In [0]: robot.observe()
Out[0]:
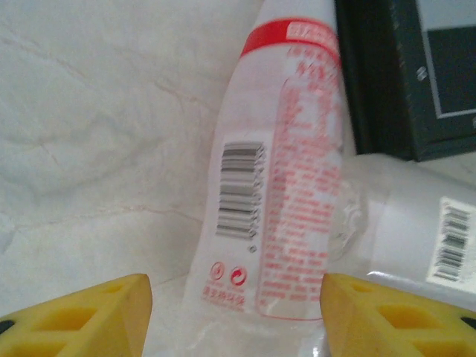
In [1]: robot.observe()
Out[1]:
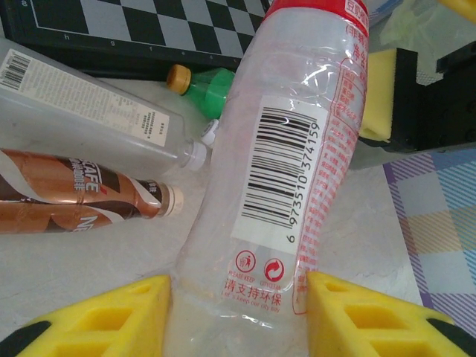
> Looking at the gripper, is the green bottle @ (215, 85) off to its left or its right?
left
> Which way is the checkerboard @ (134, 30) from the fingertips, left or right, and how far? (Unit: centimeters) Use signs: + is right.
-10.1
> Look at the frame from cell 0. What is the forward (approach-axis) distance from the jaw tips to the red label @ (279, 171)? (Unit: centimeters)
2.6
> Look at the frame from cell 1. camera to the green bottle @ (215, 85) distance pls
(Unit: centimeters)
32.9
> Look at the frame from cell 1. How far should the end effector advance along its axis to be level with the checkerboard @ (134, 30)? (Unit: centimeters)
26.6
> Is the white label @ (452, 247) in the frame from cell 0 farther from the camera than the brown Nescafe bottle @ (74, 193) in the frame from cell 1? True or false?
false
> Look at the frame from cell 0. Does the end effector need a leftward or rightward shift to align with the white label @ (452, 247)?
right
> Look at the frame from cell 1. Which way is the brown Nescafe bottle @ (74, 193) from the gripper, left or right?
left
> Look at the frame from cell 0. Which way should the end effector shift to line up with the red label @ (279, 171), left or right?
right
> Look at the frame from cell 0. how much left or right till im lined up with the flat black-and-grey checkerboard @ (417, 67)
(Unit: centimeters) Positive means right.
8.2
